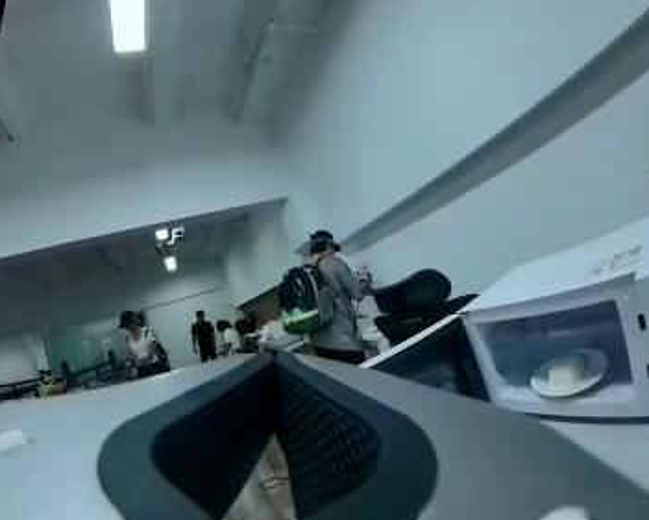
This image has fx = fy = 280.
Nearer to camera: the surface at (263, 30), or the surface at (106, 128)? Tell me briefly. -> Pretty sure it's the surface at (263, 30).
Nearer to camera: the surface at (213, 187), or the surface at (470, 171)? Tell me briefly. -> Pretty sure it's the surface at (470, 171).
Nearer to camera: the surface at (413, 235), or the surface at (206, 210)? Tell me briefly. -> Pretty sure it's the surface at (413, 235).
